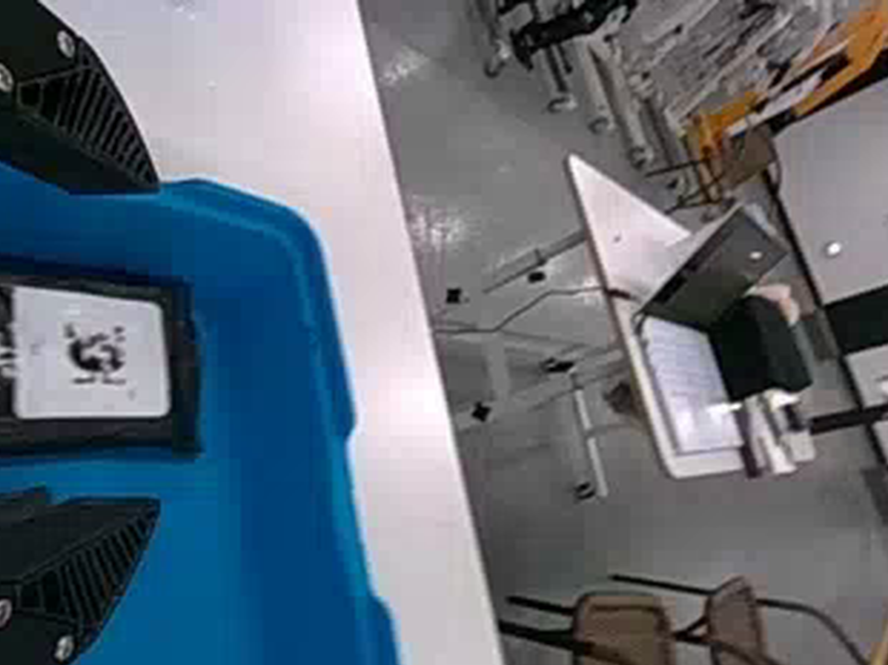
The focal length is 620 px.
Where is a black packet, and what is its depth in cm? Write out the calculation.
Location: (15, 351)
Edges: (26, 263), (31, 452)
Size in pixels = sqrt((31 - 26)**2 + (452 - 263)**2) = 189 px
True size ~ 8.3 cm
Depth = focal length * true size / size in pixels = 620 * 8.3 / 189 = 27.2 cm
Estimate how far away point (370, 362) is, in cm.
45.9
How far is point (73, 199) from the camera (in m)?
0.261
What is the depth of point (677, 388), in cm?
108.0
